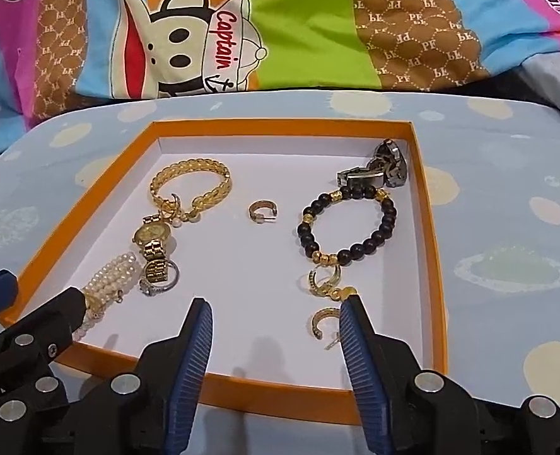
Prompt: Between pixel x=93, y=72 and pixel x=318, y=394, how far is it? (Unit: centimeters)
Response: approximately 52.9 centimeters

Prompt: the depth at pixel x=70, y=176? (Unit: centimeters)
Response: approximately 31.3 centimeters

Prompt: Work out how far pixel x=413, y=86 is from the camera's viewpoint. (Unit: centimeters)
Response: approximately 44.1 centimeters

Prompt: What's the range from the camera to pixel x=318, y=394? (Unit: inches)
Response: approximately 4.9 inches

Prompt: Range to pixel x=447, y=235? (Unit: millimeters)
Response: approximately 216 millimeters

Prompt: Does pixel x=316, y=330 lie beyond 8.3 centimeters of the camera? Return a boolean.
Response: true

